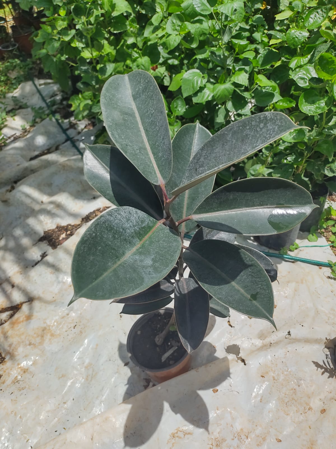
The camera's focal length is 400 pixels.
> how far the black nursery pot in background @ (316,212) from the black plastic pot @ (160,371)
84.0cm.
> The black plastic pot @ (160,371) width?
17.9cm.
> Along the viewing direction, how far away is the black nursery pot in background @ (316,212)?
147.5cm.
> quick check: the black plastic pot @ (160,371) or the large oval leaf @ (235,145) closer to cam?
The large oval leaf.
